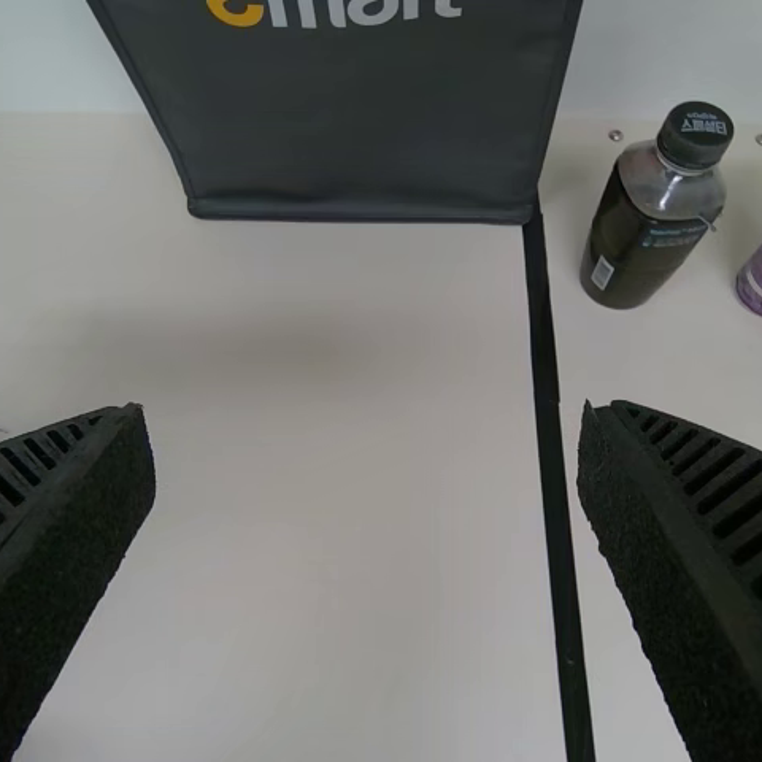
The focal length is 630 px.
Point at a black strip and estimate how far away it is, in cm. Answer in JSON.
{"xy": [542, 321], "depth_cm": 50.4}
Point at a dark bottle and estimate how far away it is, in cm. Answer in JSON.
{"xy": [665, 194], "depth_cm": 39.3}
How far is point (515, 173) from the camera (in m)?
0.500
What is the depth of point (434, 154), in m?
0.483
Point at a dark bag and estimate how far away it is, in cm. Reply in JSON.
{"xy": [299, 110], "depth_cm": 44.7}
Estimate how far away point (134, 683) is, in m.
0.391
